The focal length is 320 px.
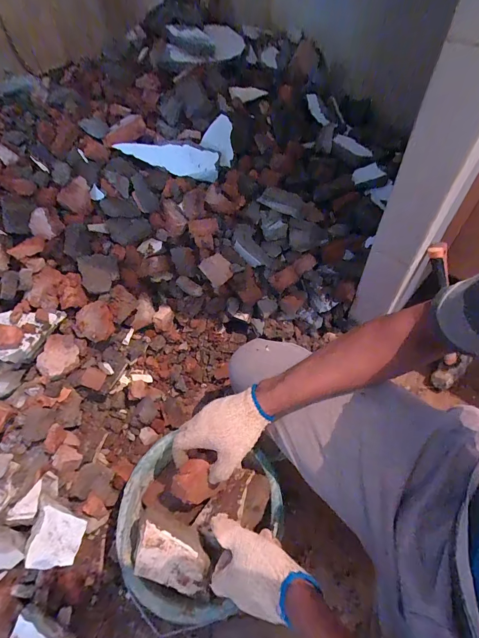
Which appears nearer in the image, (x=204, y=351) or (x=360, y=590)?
(x=360, y=590)

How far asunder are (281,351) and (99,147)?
24.07 inches

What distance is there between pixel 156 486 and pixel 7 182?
0.692m

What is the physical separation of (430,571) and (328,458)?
0.154 meters

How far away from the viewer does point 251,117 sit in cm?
86.9

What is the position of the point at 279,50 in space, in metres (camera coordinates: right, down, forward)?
(0.110, -0.732, 0.872)

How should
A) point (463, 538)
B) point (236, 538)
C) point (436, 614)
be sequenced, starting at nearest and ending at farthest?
point (436, 614)
point (463, 538)
point (236, 538)

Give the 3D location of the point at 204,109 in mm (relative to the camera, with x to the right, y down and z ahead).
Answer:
(-85, -514, 785)

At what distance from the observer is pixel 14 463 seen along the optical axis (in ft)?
1.914

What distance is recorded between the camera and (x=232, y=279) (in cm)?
77.7

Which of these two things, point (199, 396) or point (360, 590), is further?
point (199, 396)

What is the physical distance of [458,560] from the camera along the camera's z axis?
33.1 cm

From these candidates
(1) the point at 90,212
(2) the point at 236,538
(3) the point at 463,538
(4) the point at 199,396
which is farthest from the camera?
(4) the point at 199,396

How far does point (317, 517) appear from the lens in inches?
25.17

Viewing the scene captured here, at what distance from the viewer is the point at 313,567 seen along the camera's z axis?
0.597 meters

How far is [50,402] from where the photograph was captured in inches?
24.33

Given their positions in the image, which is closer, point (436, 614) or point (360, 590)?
point (436, 614)

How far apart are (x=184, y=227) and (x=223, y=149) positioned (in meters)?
0.223

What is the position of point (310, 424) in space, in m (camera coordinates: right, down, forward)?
(0.106, 0.157, 0.475)

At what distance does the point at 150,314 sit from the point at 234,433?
409 mm

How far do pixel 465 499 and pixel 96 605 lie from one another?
0.631 meters

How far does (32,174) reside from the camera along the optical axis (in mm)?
692

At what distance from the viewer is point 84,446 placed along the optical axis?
0.646 meters
